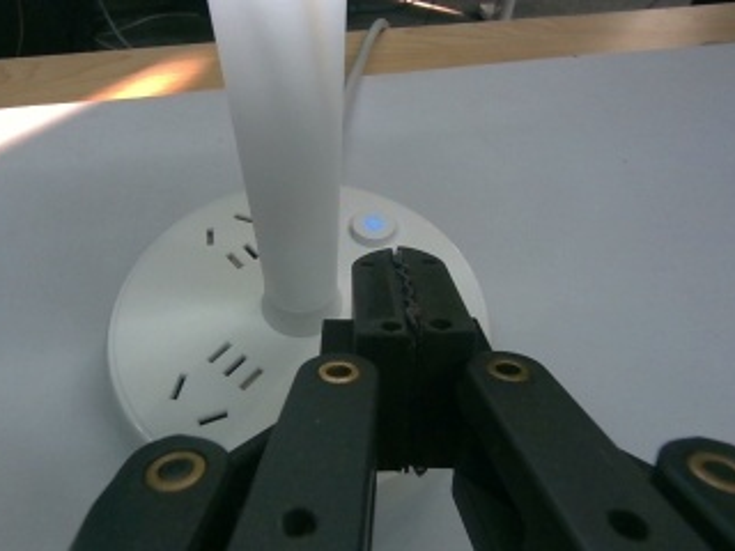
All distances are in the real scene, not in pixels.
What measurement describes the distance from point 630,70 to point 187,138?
0.885 ft

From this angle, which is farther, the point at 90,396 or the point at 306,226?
the point at 90,396

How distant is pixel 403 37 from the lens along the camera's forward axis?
0.35 meters

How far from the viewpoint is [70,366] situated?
16.7cm

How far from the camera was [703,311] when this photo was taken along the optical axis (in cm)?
20.0

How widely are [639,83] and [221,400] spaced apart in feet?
1.00

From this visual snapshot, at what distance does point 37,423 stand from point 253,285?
3.23 inches

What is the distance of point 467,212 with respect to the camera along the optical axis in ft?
0.74

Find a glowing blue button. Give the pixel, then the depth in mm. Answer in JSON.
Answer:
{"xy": [373, 226], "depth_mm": 173}

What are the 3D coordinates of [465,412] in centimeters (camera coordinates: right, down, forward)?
(1.4, 2.0, 7.2)

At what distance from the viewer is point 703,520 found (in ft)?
0.17

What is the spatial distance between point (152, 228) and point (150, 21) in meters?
1.41

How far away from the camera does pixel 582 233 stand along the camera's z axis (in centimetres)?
22.3

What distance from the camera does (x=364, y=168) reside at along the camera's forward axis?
0.24 meters

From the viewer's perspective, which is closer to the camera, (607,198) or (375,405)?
(375,405)

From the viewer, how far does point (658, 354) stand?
0.609ft

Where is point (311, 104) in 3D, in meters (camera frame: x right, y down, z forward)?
(-0.010, -0.031, 0.091)

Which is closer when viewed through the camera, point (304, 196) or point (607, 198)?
point (304, 196)
